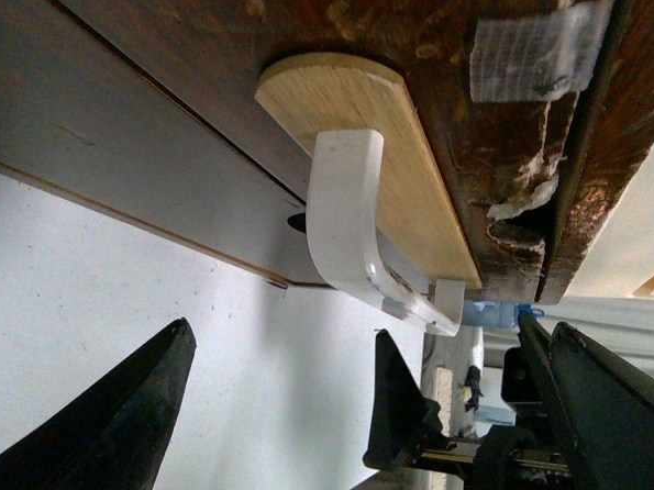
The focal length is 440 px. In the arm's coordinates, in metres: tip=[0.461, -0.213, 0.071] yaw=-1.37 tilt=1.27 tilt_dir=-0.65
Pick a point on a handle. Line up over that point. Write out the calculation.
Handle: at (345, 227)
Going straight down, the gripper lands: left of the image
Gap right in the image ~ -0.020 m (measured parallel to the ground, though from here the point appears right of the landing spot)
Gap up in the image ~ 0.019 m
Image right, in the arm's axes = (cos(yaw), sin(yaw)) = (cos(-1.37), sin(-1.37)) = (0.199, -0.980)
Image up, in the arm's axes = (-sin(yaw), cos(yaw)) = (0.980, 0.199)
Move = gap right * image right + gap up * image up = -0.020 * (0.199, -0.980) + 0.019 * (0.980, 0.199) = (0.015, 0.023) m
Target = tip + move = (0.461, -0.213) + (0.015, 0.023) = (0.476, -0.190) m
Distance to move = sqrt(0.015**2 + 0.023**2) = 0.027 m
Lined up before moving (within 0.02 m)? 0.027 >= 0.02, so no
